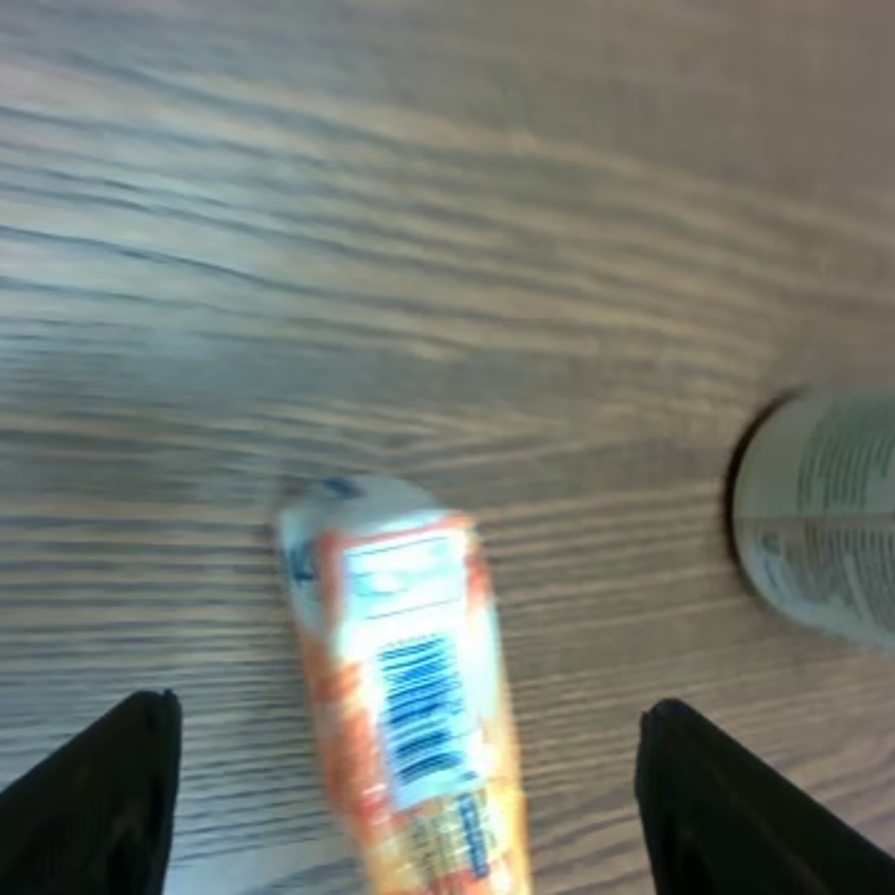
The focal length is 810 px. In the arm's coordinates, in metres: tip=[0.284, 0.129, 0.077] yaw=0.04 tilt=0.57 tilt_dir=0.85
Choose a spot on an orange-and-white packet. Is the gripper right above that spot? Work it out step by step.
Orange-and-white packet: pixel (386, 573)
Going straight down, the gripper lands at: (321, 655)
Offset right in the image: about 0.009 m
Offset up in the image: about 0.014 m
Image right, in the arm's axes = (cos(yaw), sin(yaw)) = (cos(0.04), sin(0.04)) = (0.999, 0.040)
Image up, in the arm's axes = (-sin(yaw), cos(yaw)) = (-0.040, 0.999)
Move = offset right * image right + offset up * image up = 0.009 * (0.999, 0.040) + 0.014 * (-0.040, 0.999) = (0.008, 0.014) m
Goal = tip + move = (0.284, 0.129) + (0.008, 0.014) = (0.292, 0.143) m
Length of the move = sqrt(0.008^2 + 0.014^2) = 0.016 m
Lined up (within 0.02 m)? 0.016 < 0.02, so yes
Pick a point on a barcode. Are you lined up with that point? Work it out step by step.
Barcode: pixel (426, 699)
Going straight down, the gripper lands at: (321, 655)
Offset right in the image: about 0.016 m
Offset up in the image: about -0.007 m
Image right, in the arm's axes = (cos(yaw), sin(yaw)) = (cos(0.04), sin(0.04)) = (0.999, 0.040)
Image up, in the arm's axes = (-sin(yaw), cos(yaw)) = (-0.040, 0.999)
Move = offset right * image right + offset up * image up = 0.016 * (0.999, 0.040) + (-0.007) * (-0.040, 0.999) = (0.016, -0.006) m
Goal = tip + move = (0.284, 0.129) + (0.016, -0.006) = (0.300, 0.123) m
Length of the move = sqrt(0.016^2 + (-0.006)^2) = 0.017 m
Lined up (within 0.02 m)? 0.017 < 0.02, so yes
